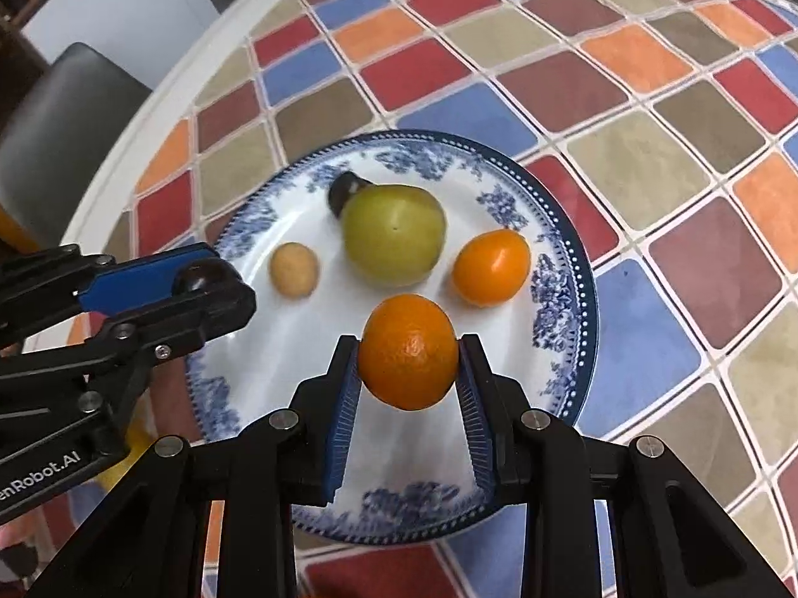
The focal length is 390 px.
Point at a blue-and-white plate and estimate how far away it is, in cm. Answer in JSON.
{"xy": [407, 486], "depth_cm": 14.4}
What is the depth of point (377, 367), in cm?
10.6
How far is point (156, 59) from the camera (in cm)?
76.6
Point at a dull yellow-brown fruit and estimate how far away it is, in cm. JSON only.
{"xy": [294, 266], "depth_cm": 19.1}
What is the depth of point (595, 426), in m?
0.14
